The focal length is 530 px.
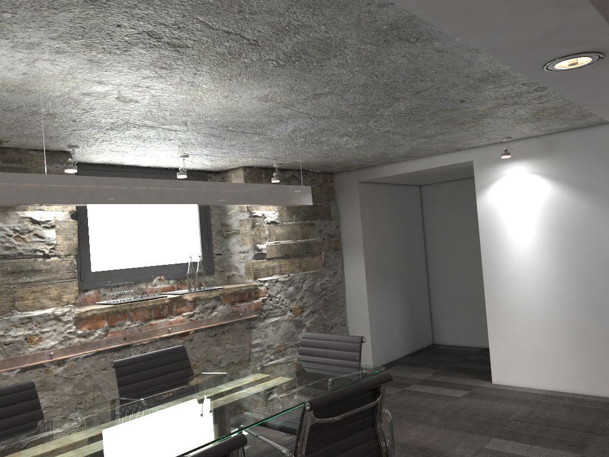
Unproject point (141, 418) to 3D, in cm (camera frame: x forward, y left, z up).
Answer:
(227, 70, -82)

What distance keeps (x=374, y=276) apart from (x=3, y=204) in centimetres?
437

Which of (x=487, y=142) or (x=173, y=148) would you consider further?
(x=487, y=142)

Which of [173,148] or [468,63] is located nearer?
[468,63]

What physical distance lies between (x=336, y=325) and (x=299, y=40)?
413cm

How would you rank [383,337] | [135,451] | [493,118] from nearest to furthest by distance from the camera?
[135,451]
[493,118]
[383,337]

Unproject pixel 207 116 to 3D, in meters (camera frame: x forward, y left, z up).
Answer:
(2.93, 0.54, 0.62)

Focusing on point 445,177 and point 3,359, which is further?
point 445,177

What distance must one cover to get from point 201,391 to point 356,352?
0.92 m

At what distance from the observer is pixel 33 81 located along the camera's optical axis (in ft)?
7.07

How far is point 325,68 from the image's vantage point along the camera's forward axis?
2281 mm

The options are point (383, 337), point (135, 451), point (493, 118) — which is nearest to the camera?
point (135, 451)

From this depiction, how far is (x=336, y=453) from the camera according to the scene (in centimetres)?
210

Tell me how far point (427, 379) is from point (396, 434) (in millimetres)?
1451

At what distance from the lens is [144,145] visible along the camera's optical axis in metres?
3.58

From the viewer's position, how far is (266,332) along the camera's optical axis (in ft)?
16.0

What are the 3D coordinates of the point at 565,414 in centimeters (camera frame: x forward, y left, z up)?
(387, -192, -136)

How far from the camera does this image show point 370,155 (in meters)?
4.78

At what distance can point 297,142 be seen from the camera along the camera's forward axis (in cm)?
391

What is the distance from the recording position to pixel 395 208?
6213 mm

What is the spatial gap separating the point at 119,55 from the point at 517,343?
4048 mm

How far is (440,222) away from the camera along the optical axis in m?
6.54

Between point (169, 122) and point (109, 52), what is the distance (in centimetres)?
111
